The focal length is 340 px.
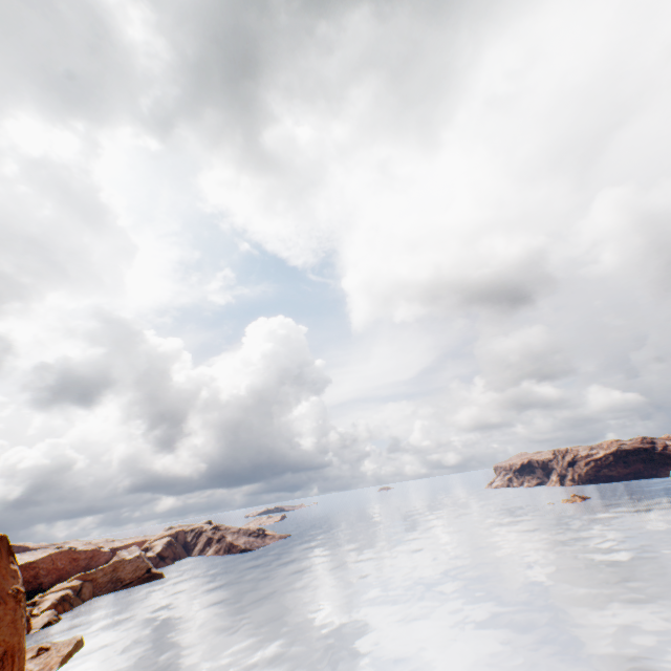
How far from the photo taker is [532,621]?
38.8 meters

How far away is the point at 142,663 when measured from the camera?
44656 mm

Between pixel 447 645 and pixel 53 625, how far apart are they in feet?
262

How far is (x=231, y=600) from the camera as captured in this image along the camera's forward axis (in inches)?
2566

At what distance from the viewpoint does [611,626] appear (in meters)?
35.1

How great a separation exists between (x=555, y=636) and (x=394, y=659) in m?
16.9

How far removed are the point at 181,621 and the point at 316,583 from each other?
24.4 meters

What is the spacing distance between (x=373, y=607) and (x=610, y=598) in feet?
101

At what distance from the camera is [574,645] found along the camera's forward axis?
1298 inches

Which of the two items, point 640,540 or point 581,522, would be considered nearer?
point 640,540

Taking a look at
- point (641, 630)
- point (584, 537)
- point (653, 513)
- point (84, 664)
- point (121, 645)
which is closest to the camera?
point (641, 630)

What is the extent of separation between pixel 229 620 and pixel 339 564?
30.6 meters

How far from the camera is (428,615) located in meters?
44.5

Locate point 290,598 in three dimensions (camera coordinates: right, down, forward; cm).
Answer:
(-806, 4748, 6066)

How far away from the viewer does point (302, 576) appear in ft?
242

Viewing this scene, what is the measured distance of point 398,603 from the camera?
50.2 meters

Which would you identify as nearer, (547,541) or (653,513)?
(547,541)

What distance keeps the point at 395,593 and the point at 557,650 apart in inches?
1067

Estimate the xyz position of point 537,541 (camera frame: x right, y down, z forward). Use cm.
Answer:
(4233, 4321, 7038)

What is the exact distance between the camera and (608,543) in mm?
61500

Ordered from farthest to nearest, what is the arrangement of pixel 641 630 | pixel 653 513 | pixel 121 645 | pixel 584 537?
pixel 653 513 > pixel 584 537 > pixel 121 645 > pixel 641 630

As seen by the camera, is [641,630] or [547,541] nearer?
[641,630]

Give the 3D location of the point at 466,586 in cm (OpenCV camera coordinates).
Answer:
(2036, 3918, 5234)
